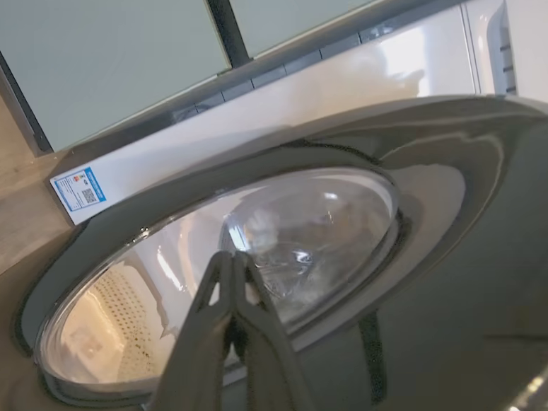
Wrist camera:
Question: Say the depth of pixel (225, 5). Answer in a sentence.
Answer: It's about 41.0 cm away.

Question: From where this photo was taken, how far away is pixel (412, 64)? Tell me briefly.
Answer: Around 38.8 cm.

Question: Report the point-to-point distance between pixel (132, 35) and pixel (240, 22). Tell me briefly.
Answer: Best guess: 15.9 cm.

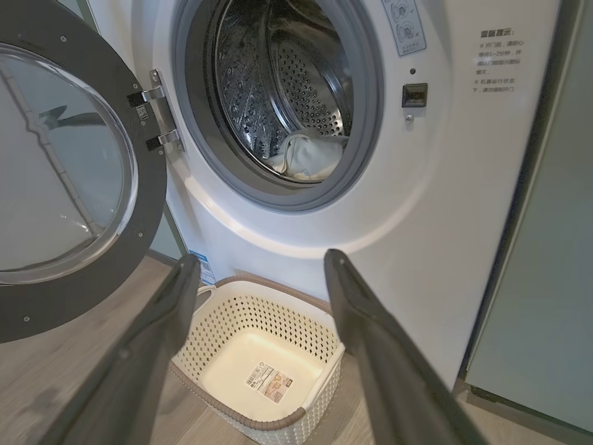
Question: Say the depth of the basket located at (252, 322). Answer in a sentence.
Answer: It's about 65.9 cm away.

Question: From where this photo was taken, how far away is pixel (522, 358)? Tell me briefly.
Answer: Around 38.5 cm.

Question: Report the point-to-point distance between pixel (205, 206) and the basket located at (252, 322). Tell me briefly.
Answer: Best guess: 27.8 cm.

